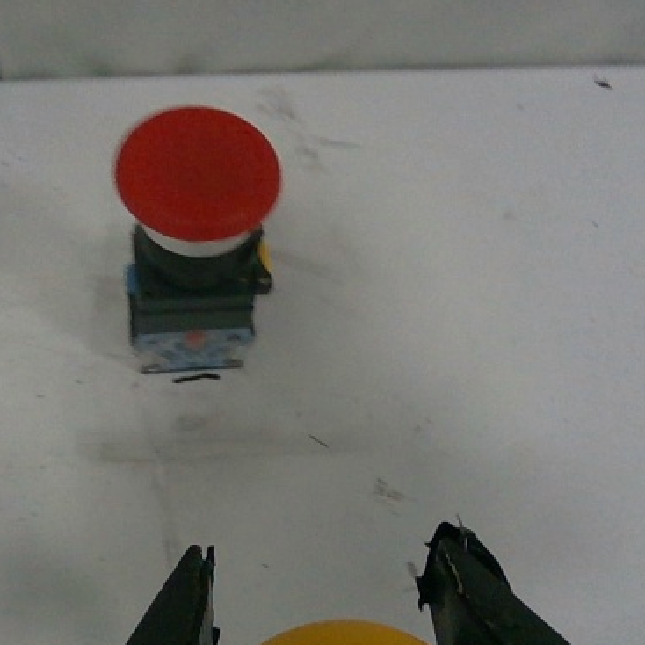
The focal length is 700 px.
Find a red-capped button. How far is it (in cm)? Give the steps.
Pixel: (195, 166)
Edges: (116, 173), (280, 173)
Size in the image = 280 - 116 = 164 px
Physical size ≈ 3.7 cm
Depth = focal length · physical size / size in the image = 700 · 3.7 / 164 = 15.8 cm
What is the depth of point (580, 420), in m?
0.23
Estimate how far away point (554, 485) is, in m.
0.22
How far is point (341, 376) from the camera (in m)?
0.23
